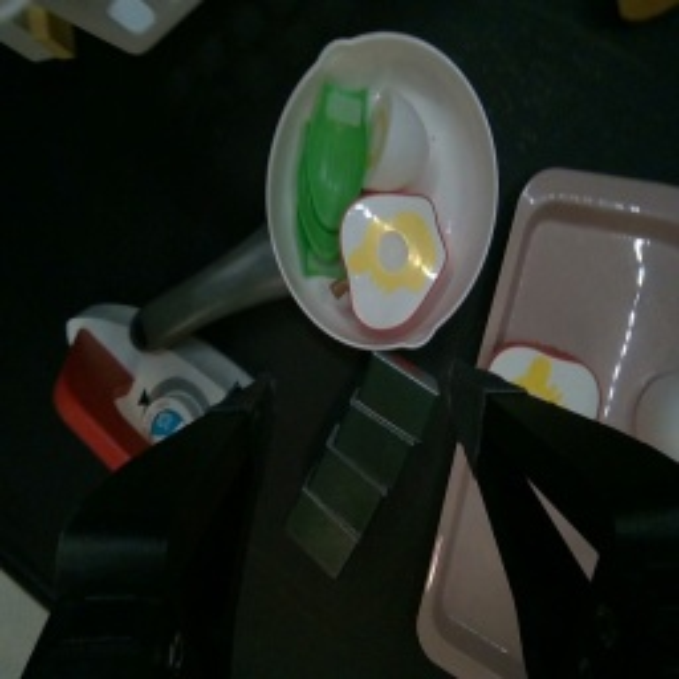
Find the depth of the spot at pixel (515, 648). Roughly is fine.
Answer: Approximately 21 centimetres.
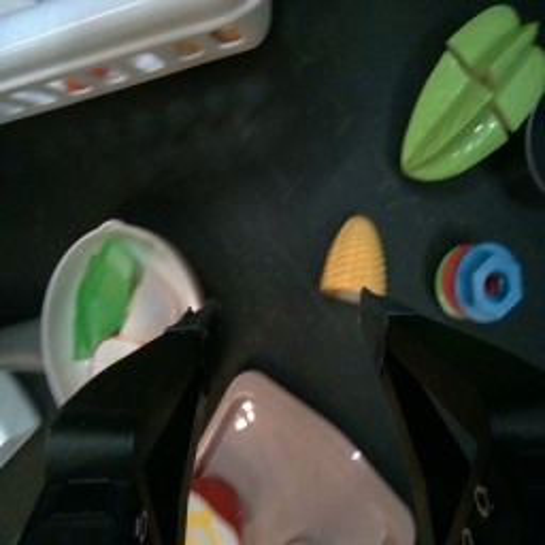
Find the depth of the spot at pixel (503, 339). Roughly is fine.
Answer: Approximately 19 centimetres.
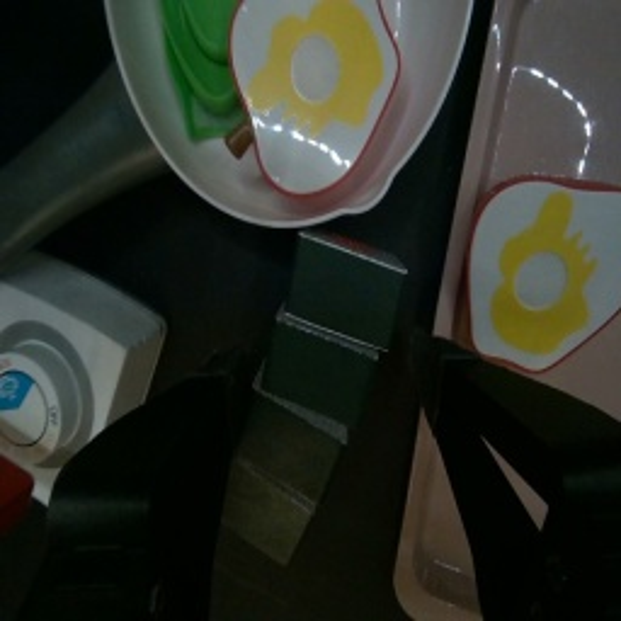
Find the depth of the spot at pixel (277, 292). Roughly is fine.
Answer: Approximately 16 centimetres.
